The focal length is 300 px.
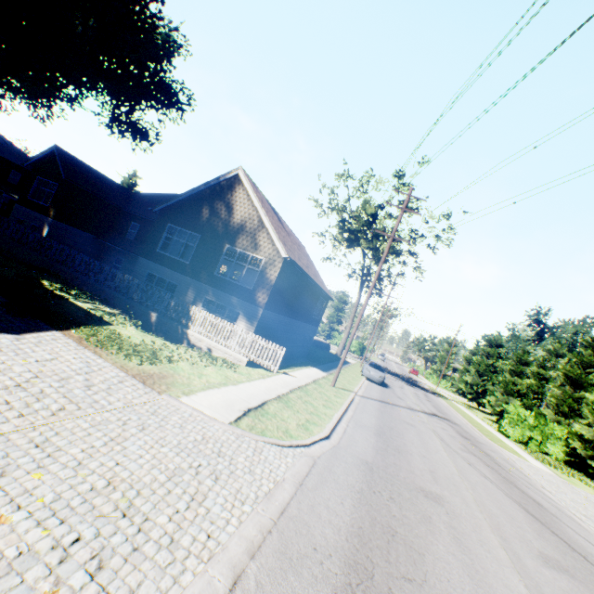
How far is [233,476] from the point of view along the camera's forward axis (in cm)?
507

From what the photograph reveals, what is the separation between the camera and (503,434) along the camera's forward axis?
27.2 metres

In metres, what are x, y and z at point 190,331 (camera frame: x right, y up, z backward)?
(-5.60, -1.83, -15.65)

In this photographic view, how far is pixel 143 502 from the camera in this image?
378 centimetres

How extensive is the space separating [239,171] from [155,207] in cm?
651

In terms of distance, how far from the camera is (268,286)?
17.6m

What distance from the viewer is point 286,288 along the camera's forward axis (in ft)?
64.2

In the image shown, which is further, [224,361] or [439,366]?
[439,366]

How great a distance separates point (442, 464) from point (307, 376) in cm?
736

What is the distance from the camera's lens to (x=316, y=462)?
6.86m

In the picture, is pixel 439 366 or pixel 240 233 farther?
pixel 439 366

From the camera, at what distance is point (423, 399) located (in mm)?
28969

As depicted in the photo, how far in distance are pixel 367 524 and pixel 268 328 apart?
568 inches

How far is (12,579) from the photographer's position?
97.3 inches

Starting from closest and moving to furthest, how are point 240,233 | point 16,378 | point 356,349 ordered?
point 16,378 < point 240,233 < point 356,349

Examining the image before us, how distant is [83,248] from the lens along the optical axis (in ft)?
87.9

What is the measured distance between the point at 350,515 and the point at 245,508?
2.12 metres

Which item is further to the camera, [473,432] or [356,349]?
[356,349]

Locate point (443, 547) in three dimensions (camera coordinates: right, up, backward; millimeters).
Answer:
(2759, -4721, -5605)

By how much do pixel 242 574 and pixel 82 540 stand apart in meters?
1.76

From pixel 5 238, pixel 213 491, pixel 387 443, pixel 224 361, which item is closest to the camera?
pixel 213 491

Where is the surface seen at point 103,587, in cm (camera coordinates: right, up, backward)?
(-177, -265, -271)

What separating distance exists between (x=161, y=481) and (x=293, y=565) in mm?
2120
